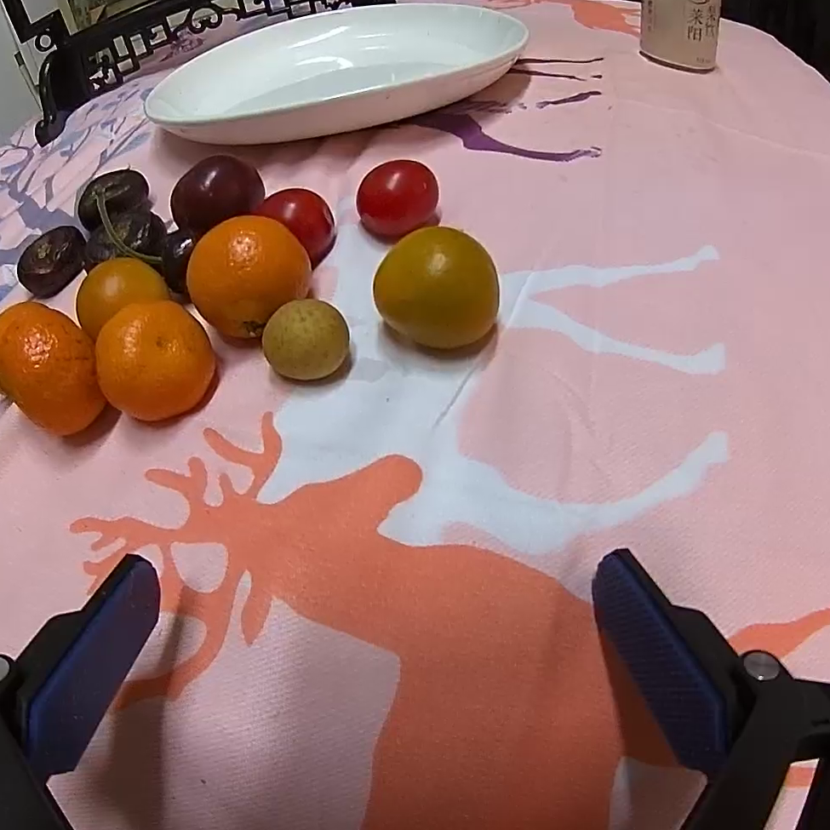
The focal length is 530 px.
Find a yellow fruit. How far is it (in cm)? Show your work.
Location: (436, 288)
Edges: (383, 259), (496, 315)
Size in the image = √((496 - 383)² + (315 - 259)²) = 126 px
Actual size ≈ 3.6 cm
Distance = focal length × actual size / size in the image = 530 × 3.6 / 126 = 15.1 cm
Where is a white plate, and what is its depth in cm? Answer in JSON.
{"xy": [351, 69], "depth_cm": 32.5}
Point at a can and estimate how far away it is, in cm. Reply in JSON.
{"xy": [667, 22], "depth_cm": 26.7}
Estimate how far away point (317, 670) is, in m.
0.11
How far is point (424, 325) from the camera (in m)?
0.15
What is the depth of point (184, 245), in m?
0.18
